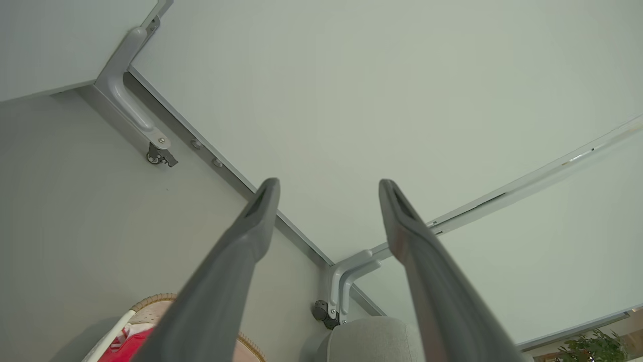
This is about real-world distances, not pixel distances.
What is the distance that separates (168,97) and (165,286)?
499 millimetres

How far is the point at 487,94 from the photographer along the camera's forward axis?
0.622 meters

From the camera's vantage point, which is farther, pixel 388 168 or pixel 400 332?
pixel 388 168

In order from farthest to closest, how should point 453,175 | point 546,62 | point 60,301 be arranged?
point 453,175
point 546,62
point 60,301

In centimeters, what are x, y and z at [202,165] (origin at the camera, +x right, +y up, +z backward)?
(-38.5, 2.9, -79.1)

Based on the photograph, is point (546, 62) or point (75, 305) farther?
point (546, 62)

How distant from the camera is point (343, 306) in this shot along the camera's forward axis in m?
0.900

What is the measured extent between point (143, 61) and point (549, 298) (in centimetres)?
171.1

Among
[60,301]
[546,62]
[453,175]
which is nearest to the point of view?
[60,301]

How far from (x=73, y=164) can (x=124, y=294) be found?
0.295 meters

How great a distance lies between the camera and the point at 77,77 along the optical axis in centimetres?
47.8

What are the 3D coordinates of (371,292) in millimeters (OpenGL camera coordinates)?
(213, -508, -1057)

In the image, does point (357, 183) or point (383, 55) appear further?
point (357, 183)

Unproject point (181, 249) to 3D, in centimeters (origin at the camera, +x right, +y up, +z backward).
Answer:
(-34.1, -18.3, -59.4)

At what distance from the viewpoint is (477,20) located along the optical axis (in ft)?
1.773

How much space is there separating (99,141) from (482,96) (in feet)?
3.113

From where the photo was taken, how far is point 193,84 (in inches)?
26.12

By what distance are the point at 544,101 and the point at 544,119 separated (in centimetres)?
5.4

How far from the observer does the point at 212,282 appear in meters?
0.065

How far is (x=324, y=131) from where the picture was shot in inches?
27.91

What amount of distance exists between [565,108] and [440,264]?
837mm

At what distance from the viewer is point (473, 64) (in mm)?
589

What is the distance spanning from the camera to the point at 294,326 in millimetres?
751
